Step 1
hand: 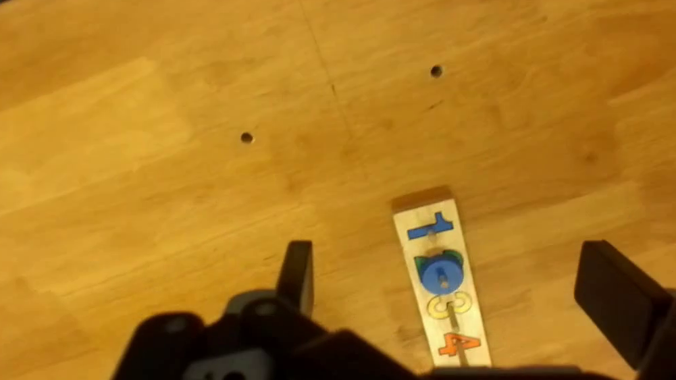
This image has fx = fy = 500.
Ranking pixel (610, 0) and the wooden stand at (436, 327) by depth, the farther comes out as the wooden stand at (436, 327).
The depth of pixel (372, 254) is 44.2 cm.
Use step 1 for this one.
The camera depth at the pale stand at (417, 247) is 42.9 cm.
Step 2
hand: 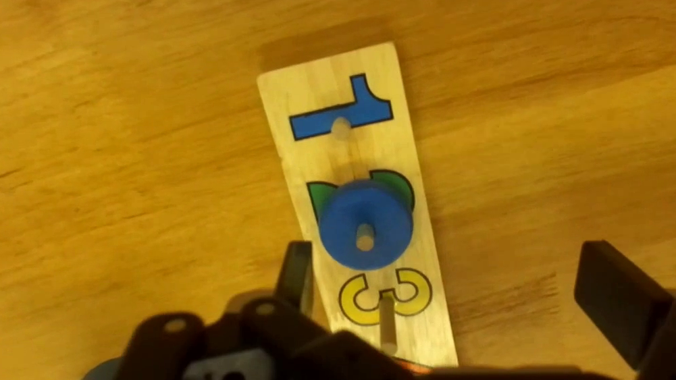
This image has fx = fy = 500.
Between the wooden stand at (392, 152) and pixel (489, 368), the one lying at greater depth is pixel (489, 368).
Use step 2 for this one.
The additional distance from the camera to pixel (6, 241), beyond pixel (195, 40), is 3.4 cm.
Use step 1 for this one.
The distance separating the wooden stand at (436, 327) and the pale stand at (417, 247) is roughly 8.8 cm.
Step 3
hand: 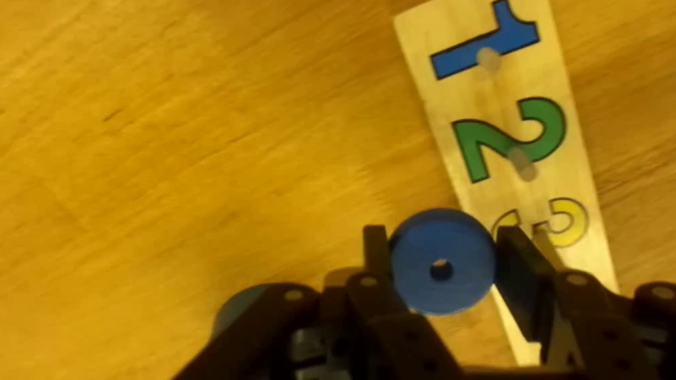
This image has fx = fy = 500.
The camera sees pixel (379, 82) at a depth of 20.1 cm.
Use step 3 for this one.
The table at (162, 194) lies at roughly 23.1 cm from the camera.
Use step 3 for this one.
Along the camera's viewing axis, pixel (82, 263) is 25.1 cm out.
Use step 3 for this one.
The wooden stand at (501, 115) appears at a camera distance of 20.0 cm.
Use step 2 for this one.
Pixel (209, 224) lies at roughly 22.3 cm from the camera.
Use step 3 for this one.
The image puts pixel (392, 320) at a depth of 10.0 cm.
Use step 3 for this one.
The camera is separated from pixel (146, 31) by 20.2 cm.
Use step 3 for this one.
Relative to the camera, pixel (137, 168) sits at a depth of 22.7 cm.
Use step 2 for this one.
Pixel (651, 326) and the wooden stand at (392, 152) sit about 11.1 cm from each other.
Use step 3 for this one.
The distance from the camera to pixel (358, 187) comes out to 22.1 cm.
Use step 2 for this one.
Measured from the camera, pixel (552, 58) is 19.1 cm away.
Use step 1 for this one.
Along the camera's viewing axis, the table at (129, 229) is 43.8 cm out.
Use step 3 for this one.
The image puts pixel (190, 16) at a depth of 19.8 cm.
